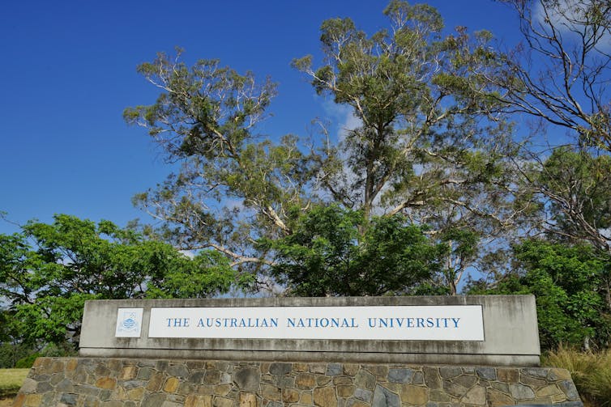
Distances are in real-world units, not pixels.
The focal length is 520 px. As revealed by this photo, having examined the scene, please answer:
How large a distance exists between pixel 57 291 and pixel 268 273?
7506mm

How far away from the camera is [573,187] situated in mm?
12367

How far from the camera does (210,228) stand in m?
24.7

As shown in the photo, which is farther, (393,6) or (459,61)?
(393,6)

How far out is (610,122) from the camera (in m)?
9.45

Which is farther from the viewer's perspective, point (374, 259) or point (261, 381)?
point (374, 259)

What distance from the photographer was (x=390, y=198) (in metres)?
24.9

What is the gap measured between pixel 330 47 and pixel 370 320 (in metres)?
18.5

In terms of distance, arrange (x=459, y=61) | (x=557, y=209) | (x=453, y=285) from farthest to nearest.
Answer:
(x=557, y=209) > (x=453, y=285) > (x=459, y=61)

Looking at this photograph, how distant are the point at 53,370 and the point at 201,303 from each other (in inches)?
126

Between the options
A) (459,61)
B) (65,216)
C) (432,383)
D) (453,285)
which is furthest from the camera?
(453,285)

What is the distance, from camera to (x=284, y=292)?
18.5 metres

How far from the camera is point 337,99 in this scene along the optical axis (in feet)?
78.8

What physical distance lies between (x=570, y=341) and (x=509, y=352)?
650 cm

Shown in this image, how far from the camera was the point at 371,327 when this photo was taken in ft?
28.3

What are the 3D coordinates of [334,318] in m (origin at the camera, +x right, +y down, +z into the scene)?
(0.49, 1.97, 8.80)

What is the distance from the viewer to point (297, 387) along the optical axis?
851cm

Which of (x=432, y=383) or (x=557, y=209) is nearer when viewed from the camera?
(x=432, y=383)

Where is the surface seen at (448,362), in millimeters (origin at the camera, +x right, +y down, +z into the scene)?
(2284, 2549, 8227)

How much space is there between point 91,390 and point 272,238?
44.0 ft

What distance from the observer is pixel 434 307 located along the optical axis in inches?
333

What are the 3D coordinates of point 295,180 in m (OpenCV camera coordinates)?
(-0.49, -1.09, 24.67)

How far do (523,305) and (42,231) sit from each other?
11.9 meters
